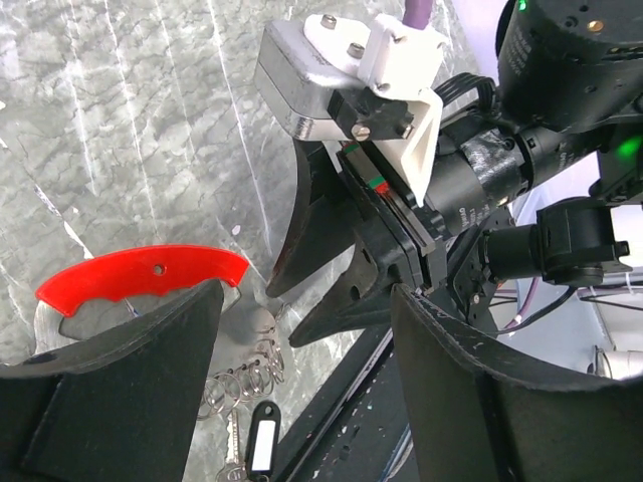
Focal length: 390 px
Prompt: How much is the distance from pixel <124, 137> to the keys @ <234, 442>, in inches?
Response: 7.8 inches

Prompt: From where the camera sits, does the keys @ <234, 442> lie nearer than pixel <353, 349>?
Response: yes

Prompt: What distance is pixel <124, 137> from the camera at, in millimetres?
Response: 232 millimetres

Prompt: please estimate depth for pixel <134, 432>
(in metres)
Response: 0.083 metres

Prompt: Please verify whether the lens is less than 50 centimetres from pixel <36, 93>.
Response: yes

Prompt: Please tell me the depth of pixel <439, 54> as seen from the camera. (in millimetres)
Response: 117 millimetres

